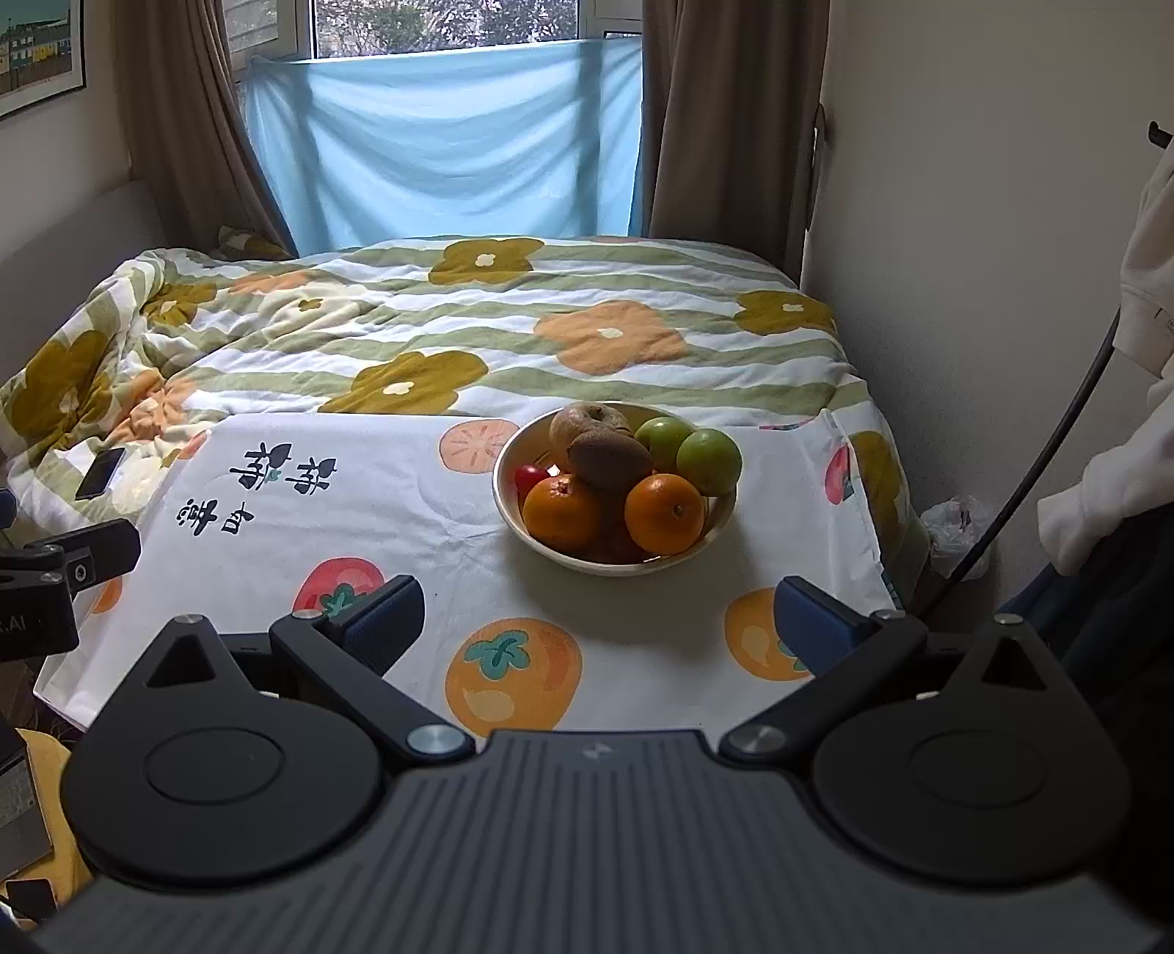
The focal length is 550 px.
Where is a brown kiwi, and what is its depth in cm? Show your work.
Pixel: (613, 461)
Endpoints: (577, 436), (639, 480)
Size in the image = sqrt((639 - 577)^2 + (480 - 436)^2) = 76 px
Real size ≈ 5.7 cm
Distance = focal length * real size / size in the image = 550 * 5.7 / 76 = 41.2 cm
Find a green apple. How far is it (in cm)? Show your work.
Pixel: (706, 459)
Endpoints: (685, 439), (736, 483)
Size in the image = sqrt((736 - 685)^2 + (483 - 439)^2) = 67 px
Real size ≈ 5.3 cm
Distance = focal length * real size / size in the image = 550 * 5.3 / 67 = 43.5 cm
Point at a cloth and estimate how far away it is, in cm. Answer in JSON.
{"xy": [731, 71], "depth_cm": 119.0}
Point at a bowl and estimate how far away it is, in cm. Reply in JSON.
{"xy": [527, 445], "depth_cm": 49.3}
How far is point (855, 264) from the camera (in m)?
1.22
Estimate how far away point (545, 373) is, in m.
0.94
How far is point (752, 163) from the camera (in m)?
1.40
